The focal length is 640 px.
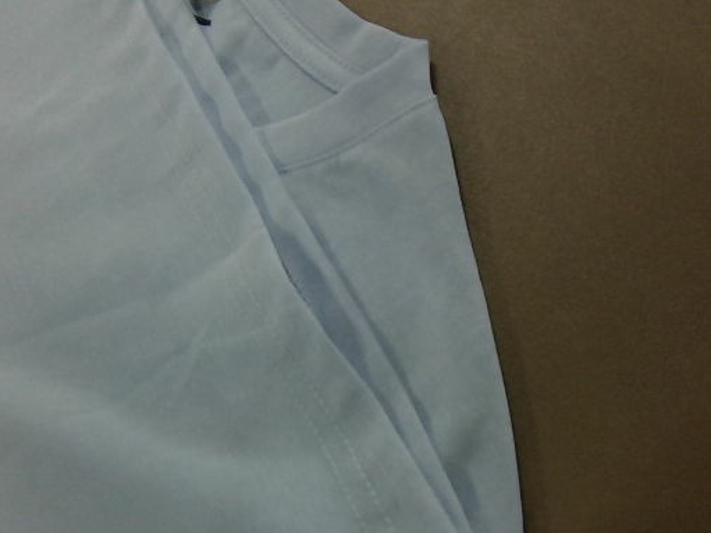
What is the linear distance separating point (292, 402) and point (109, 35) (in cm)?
16.4

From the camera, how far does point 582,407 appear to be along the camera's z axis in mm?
156

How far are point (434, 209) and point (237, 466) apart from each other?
9.3 centimetres

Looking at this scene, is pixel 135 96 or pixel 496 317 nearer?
pixel 496 317

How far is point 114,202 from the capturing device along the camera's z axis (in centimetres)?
22.9

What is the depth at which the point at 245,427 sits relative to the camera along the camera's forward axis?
18.7 cm

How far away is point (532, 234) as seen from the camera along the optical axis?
17.2 cm

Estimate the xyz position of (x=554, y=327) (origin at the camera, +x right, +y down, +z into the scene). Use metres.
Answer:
(0.051, 0.016, 0.163)

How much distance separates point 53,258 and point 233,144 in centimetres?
7.9

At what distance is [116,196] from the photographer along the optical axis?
0.752 feet

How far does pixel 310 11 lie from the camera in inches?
8.66

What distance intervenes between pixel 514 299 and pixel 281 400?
0.235 ft

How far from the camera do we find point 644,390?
0.497 ft

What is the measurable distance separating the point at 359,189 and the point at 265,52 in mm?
66

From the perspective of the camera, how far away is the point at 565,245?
0.550ft

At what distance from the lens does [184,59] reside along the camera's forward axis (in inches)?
9.24

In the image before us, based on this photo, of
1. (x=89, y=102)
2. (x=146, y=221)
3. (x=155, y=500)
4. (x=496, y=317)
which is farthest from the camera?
(x=89, y=102)

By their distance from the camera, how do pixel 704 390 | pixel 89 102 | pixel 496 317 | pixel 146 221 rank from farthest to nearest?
pixel 89 102 → pixel 146 221 → pixel 496 317 → pixel 704 390

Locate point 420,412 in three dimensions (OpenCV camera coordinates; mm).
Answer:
(17, 39, 169)

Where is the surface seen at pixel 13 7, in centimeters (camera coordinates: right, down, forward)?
(-14.5, -11.0, 28.0)

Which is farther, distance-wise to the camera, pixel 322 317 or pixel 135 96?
pixel 135 96

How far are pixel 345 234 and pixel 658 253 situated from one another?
0.086 meters

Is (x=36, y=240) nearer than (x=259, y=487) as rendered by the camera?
No
